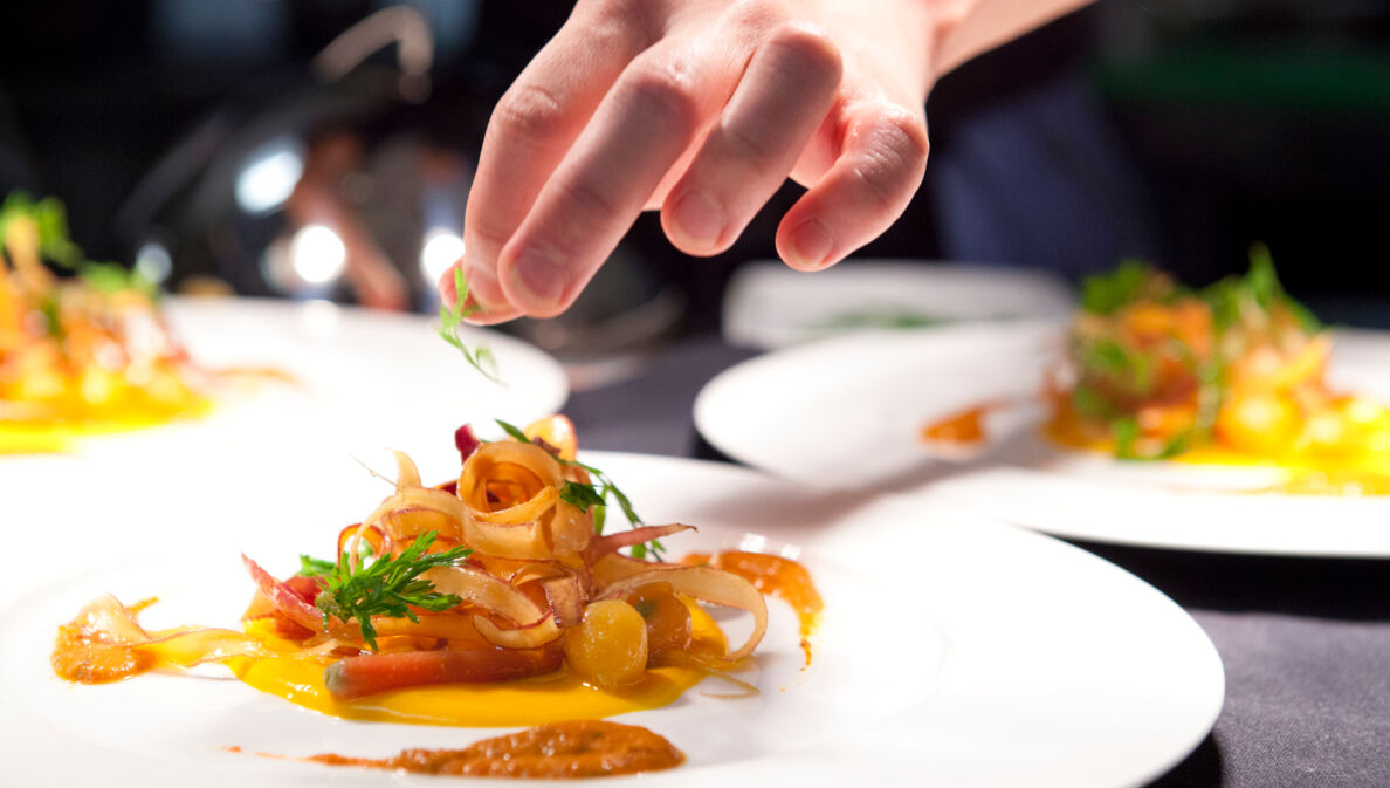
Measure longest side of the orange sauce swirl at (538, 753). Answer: 7.5 centimetres end to end.
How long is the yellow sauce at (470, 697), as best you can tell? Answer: Around 10.1 centimetres, longest side.
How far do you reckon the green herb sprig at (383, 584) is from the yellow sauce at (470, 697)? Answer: Roughly 3.2 centimetres.
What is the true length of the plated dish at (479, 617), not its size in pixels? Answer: That's around 17.2 centimetres.
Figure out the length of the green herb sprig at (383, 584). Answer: 3.7 centimetres or so.
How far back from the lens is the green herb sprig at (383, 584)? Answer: That's 42.6 centimetres.
